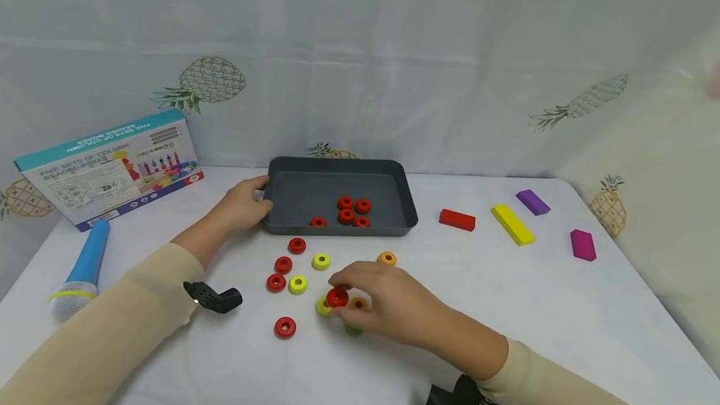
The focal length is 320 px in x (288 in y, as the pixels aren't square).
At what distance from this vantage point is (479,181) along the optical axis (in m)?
0.72

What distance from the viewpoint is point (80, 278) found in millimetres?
418

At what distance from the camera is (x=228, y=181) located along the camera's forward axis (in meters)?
0.61

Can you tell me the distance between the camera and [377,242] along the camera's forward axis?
0.57 m

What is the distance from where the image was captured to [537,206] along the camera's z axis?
0.67m

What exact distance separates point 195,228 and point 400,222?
1.135 feet

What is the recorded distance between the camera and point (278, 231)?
1.813 ft

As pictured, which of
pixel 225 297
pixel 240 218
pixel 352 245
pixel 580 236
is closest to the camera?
pixel 225 297

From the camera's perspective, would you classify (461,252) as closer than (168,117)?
No

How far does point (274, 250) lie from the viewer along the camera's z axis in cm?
53.1

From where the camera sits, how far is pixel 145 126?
0.45m

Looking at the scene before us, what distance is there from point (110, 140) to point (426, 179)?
588 millimetres

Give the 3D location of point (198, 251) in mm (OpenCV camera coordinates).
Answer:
(-205, 70, 391)

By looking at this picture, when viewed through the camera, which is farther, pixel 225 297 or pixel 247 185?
pixel 247 185

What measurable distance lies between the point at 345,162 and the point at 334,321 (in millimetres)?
353

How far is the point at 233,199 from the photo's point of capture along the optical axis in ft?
1.49

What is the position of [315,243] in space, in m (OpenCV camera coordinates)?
(-0.075, 0.077, 0.541)

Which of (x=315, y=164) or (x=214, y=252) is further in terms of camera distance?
(x=315, y=164)

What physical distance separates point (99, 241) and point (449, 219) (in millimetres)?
598

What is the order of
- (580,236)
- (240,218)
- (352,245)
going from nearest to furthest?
(240,218) < (352,245) < (580,236)

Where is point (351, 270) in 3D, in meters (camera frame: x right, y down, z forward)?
(-0.010, 0.089, 0.385)

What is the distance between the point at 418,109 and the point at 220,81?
31.7 cm

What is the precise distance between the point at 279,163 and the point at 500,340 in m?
0.49
